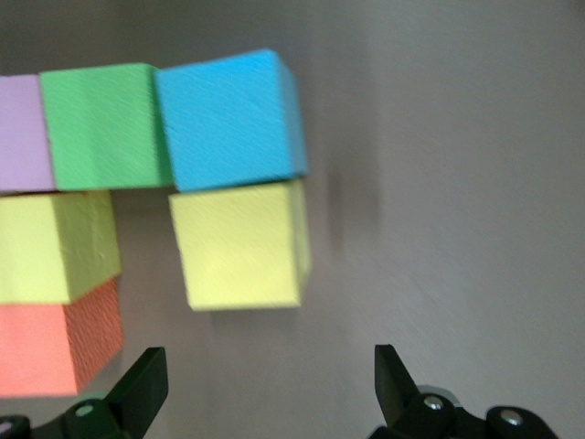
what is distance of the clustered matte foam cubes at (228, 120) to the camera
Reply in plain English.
The depth is 6.5 inches.
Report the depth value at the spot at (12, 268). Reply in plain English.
The depth is 7.9 inches.
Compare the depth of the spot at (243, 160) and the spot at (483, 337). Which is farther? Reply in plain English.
The spot at (483, 337) is the farther one.
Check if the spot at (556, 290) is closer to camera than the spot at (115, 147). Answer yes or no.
No
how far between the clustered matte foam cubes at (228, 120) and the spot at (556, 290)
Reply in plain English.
Around 8.7 inches, point to point.
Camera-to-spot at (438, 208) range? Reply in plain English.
Estimated at 8.7 inches.
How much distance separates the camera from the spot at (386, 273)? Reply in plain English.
That's 9.1 inches.
